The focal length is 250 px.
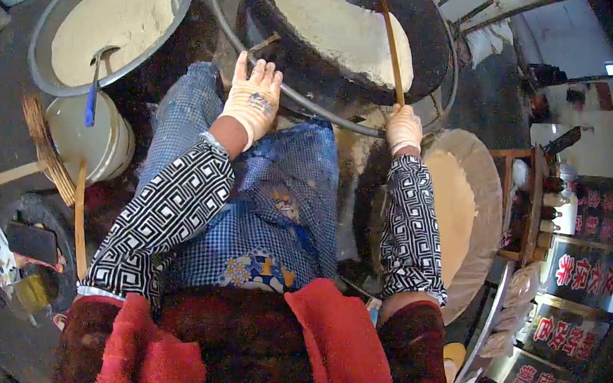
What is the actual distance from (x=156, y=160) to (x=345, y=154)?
2.808ft

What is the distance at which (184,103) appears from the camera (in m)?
0.384

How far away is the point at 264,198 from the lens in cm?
46.5

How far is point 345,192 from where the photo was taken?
107.0 cm

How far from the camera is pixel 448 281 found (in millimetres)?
953

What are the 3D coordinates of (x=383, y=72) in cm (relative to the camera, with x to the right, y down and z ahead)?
(18.0, -26.6, 49.0)

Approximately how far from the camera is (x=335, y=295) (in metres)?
0.257

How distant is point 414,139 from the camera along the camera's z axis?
1.413 ft

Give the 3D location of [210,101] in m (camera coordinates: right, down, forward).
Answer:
(-0.178, -0.174, 0.419)

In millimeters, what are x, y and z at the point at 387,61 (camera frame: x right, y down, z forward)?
(197, -300, 494)

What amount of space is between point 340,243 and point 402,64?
768mm

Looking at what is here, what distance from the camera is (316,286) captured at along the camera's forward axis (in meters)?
0.259

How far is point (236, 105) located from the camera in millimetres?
360

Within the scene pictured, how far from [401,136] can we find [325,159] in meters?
0.184

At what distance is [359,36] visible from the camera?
0.472 m
